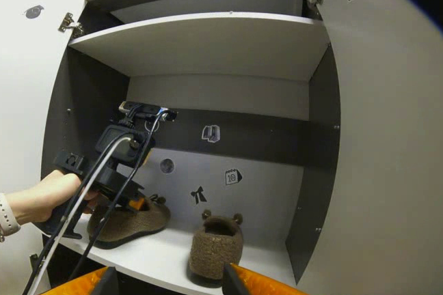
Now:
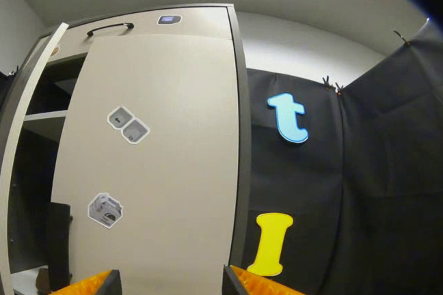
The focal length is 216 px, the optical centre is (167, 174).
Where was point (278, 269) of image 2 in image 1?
hidden
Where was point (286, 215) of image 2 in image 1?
hidden
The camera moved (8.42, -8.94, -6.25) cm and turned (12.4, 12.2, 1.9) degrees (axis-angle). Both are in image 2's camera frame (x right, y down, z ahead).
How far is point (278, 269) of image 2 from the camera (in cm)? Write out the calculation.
Same point in image 1: hidden, so can't triangulate
Depth ~ 80.4 cm
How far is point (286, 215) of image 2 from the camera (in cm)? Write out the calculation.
Same point in image 1: hidden, so can't triangulate
Depth ~ 83.9 cm
